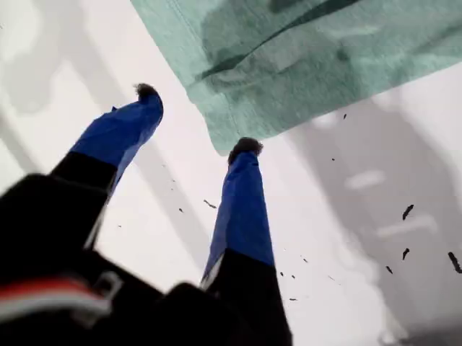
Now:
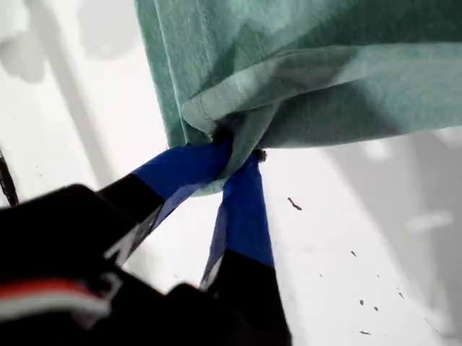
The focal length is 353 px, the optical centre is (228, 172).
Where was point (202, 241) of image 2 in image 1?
[150, 246]
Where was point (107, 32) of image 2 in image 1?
[20, 87]
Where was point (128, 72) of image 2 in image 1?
[45, 116]
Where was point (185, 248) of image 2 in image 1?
[140, 256]
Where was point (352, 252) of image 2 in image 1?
hidden
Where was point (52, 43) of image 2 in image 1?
out of view
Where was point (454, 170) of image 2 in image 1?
[288, 134]
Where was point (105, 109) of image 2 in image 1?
[39, 152]
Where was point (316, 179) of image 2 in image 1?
[206, 167]
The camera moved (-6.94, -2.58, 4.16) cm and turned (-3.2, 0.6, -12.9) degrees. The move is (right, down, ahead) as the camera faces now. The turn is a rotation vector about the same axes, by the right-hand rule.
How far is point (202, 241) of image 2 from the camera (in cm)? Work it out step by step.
Match in image 1: (150, 246)
Lens distortion: small
Without the rotation = (150, 246) rotated by (3.2, -0.6, 12.9) degrees = (135, 206)
Shift in x = 135 - 202 = -67 px
Pixels from centre = 135 - 228 = -93 px
Depth = (focal length × move right - pixels from centre × move ahead) / shift = (353 × (-6.94) - (-93) × 4.16) / (-67) = (-2449.82 - (-386.88)) / (-67) = -2062.94 / (-67) = 30.8 cm
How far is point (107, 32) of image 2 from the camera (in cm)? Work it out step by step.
Match in image 1: (20, 87)
Lens distortion: small
Without the rotation = (20, 87) rotated by (3.2, -0.6, 12.9) degrees = (38, 19)
Shift in x = 38 - 107 = -69 px
Pixels from centre = 38 - 228 = -190 px
Depth = (focal length × move right - pixels from centre × move ahead) / shift = (353 × (-6.94) - (-190) × 4.16) / (-69) = (-2449.82 - (-790.4)) / (-69) = -1659.42 / (-69) = 24.0 cm
